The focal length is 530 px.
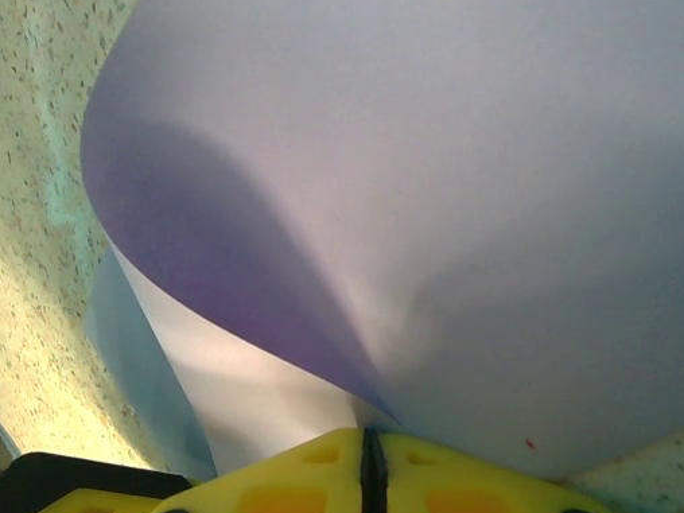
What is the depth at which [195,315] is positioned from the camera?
0.401ft

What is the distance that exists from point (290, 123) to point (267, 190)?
0.53 inches

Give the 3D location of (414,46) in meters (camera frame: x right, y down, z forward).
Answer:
(0.009, -0.027, 0.066)

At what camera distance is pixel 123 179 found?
129 millimetres

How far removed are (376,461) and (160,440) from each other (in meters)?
0.10

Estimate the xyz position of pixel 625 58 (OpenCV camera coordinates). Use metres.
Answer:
(0.028, -0.020, 0.050)

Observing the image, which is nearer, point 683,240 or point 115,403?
point 683,240

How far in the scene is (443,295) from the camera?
7.3cm

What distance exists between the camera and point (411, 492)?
0.218ft

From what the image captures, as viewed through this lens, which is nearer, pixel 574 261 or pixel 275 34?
pixel 574 261

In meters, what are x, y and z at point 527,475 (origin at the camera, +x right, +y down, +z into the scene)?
(0.025, 0.030, 0.070)

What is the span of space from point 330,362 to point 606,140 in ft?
0.19

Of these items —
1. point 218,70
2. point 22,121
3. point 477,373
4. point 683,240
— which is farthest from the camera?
point 22,121

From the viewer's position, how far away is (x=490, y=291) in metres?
0.07

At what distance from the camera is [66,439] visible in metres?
0.23

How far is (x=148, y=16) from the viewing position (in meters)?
0.10

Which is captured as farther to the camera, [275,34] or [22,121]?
[22,121]

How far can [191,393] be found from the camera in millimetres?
134

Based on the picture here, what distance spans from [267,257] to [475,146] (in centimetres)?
4.8

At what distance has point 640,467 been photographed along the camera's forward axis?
61mm

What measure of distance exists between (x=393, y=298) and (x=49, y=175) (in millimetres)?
129

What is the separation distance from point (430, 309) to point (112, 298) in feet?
0.36

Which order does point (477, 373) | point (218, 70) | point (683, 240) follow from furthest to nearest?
point (218, 70) → point (477, 373) → point (683, 240)
